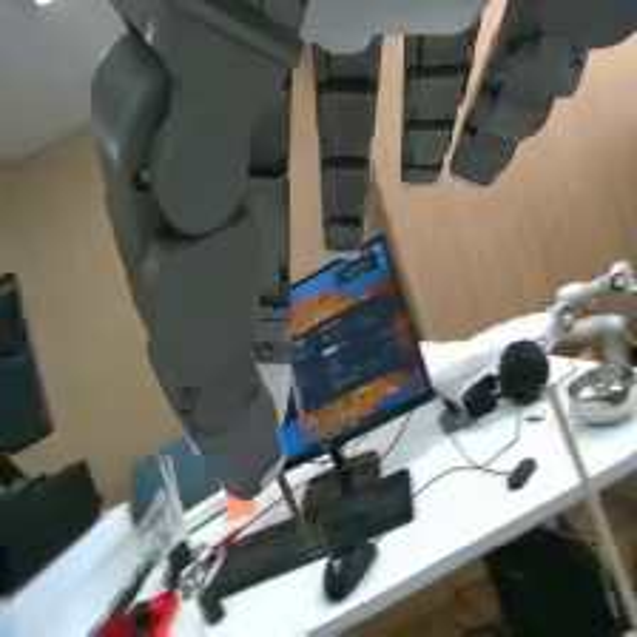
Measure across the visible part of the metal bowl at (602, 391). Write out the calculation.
Actual size ≈ 11.0 cm
Opposite edges: (602, 365), (602, 425)
Size in pixels = 425 - 365 = 60 px
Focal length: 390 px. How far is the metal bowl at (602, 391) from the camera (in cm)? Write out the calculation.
Distance = focal length * actual size / size in pixels = 390 * 11.0 / 60 = 71.5 cm
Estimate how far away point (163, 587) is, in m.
0.921
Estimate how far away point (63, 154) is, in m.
2.656
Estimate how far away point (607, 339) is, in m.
2.243
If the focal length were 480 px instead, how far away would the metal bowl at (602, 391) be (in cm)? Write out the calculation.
Distance = focal length * actual size / size in pixels = 480 * 11.0 / 60 = 88.0 cm
